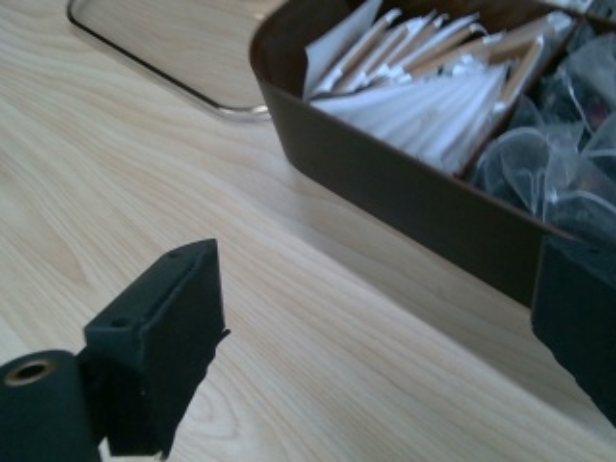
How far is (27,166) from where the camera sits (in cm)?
28.5

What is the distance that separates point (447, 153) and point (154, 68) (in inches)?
9.11

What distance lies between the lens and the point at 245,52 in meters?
0.30

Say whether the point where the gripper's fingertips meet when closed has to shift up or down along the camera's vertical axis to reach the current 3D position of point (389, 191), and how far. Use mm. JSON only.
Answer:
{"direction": "up", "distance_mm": 24}

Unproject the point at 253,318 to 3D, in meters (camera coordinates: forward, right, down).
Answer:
(0.202, -0.026, 0.042)

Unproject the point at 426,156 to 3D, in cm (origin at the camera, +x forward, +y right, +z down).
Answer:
(17.3, 5.0, -3.1)

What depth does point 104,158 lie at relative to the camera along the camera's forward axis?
0.28 meters

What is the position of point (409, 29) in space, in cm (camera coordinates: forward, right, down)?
(23.2, 5.7, -11.4)

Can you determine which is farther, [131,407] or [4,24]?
[4,24]

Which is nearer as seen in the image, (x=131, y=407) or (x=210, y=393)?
(x=131, y=407)

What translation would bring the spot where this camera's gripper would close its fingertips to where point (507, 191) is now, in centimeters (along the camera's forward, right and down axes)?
(4.4, 5.9, -2.2)

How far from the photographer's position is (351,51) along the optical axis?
0.23 metres

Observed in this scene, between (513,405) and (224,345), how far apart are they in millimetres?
128

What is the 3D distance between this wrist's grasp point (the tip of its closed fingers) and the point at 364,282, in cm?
9.1

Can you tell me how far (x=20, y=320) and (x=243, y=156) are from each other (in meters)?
0.14

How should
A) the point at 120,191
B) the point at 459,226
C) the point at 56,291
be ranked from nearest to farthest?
the point at 459,226 → the point at 56,291 → the point at 120,191

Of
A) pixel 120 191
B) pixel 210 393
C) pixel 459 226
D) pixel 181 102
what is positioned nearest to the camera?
pixel 459 226

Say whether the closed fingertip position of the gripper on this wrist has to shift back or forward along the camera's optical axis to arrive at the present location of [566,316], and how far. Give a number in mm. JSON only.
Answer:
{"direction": "back", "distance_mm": 34}

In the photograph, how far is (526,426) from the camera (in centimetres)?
15.7

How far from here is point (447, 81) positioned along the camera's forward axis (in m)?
0.18

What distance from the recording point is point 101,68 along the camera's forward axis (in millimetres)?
324

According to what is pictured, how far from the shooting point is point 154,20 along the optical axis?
1.127 feet

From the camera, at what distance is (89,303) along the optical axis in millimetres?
224

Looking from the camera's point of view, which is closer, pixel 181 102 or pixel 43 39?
pixel 181 102

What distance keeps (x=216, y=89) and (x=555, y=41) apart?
0.20 metres

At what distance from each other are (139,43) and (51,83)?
7.1cm

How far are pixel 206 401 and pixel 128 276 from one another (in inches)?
3.22
